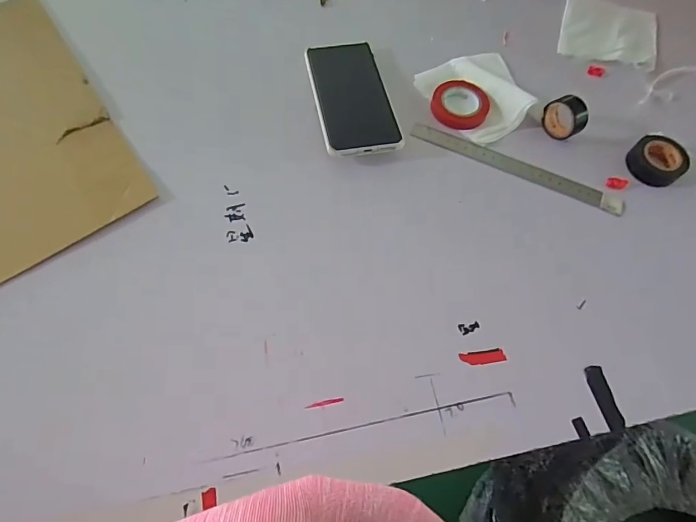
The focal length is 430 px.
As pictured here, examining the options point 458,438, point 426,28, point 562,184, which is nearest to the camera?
point 458,438

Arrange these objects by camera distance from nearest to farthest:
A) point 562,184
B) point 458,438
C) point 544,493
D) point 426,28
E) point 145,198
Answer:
point 458,438 < point 145,198 < point 562,184 < point 426,28 < point 544,493

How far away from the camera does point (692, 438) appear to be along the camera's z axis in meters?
0.847

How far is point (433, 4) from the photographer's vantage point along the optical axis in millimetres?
560

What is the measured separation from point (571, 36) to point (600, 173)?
0.205 m

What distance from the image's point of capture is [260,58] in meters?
0.579

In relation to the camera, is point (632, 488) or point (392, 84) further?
point (632, 488)

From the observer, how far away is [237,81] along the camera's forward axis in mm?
570

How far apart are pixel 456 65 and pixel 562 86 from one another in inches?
4.83

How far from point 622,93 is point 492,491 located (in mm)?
752

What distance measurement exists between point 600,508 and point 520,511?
14.4 centimetres

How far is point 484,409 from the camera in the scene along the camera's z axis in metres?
0.344

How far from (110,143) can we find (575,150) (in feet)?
1.588

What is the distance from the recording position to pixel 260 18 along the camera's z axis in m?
0.571

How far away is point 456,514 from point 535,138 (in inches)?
31.85

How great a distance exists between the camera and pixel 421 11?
1.828ft

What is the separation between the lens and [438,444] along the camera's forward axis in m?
0.333

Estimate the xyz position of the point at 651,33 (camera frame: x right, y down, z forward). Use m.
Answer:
(0.376, -0.282, 0.552)

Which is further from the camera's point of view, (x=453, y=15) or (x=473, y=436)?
(x=453, y=15)

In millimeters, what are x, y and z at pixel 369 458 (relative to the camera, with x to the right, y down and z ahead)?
(16, 149, 325)

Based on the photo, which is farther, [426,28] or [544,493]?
[544,493]

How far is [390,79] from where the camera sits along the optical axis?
0.488 metres

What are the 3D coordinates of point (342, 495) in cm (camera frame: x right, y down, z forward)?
(-0.3, 11.3, 20.7)
